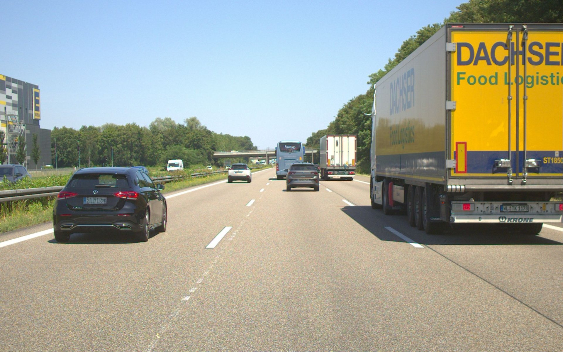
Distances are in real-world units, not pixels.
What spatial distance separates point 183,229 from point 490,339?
47.6 feet

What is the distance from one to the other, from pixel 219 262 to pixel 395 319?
592 cm

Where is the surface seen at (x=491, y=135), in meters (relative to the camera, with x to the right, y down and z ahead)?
(3.56, -0.61, 16.90)

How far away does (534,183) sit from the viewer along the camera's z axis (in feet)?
55.5

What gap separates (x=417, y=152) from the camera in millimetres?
23271

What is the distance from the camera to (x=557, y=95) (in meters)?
16.9

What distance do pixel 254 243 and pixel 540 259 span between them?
556 centimetres

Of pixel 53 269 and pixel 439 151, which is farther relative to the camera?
pixel 439 151

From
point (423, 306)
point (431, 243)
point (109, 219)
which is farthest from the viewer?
point (431, 243)

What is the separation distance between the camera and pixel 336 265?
48.9 feet

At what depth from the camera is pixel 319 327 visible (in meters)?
9.37

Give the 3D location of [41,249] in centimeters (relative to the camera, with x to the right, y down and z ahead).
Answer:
(-409, 131, 1724)

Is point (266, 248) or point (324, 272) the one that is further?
point (266, 248)

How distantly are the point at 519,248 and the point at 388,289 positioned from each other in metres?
6.32

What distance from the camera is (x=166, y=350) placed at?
817 centimetres

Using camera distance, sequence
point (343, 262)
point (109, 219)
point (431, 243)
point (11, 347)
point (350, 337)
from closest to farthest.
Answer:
point (11, 347), point (350, 337), point (343, 262), point (109, 219), point (431, 243)

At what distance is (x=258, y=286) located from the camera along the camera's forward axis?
12.5 metres

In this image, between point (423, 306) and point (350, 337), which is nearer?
point (350, 337)

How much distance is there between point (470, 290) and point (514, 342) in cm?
360

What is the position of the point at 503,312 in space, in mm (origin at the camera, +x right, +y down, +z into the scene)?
(2285, 1419, 10249)

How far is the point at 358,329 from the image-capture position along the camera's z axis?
9.23 m

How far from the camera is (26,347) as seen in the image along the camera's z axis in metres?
8.35

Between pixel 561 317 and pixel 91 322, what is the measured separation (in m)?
4.61
